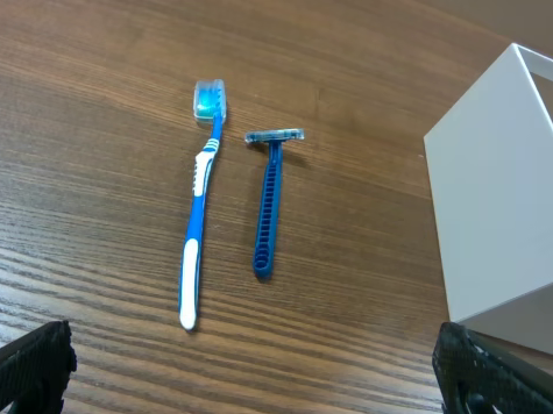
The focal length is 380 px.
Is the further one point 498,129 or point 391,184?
point 391,184

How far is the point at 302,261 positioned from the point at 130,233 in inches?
4.19

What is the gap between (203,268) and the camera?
21.8 cm

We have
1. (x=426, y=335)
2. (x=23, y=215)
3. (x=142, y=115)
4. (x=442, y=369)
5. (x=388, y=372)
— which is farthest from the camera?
(x=142, y=115)

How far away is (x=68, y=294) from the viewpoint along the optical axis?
0.185 m

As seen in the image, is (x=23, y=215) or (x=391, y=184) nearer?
(x=23, y=215)

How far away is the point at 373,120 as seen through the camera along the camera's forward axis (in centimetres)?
35.6

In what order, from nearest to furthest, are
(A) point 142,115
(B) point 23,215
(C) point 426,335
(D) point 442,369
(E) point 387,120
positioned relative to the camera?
1. (D) point 442,369
2. (B) point 23,215
3. (C) point 426,335
4. (A) point 142,115
5. (E) point 387,120

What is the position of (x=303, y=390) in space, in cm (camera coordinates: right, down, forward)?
(1.4, 9.7, 20.0)

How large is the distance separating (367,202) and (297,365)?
13.7 cm

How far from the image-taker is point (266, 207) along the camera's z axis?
24.7 centimetres

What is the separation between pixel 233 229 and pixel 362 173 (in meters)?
0.126

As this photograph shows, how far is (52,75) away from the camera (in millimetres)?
260

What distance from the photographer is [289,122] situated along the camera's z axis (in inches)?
12.40

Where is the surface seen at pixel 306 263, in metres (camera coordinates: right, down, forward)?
(0.019, 0.036, 0.245)

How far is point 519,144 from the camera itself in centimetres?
24.7

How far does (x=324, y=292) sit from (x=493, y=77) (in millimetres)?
211

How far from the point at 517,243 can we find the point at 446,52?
35.5 cm

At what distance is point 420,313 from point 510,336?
62 mm

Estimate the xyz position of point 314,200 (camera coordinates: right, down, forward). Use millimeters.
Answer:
(27, -5, 276)

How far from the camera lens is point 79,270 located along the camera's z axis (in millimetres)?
194

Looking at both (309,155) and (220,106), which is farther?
(309,155)

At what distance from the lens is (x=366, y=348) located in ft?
0.740
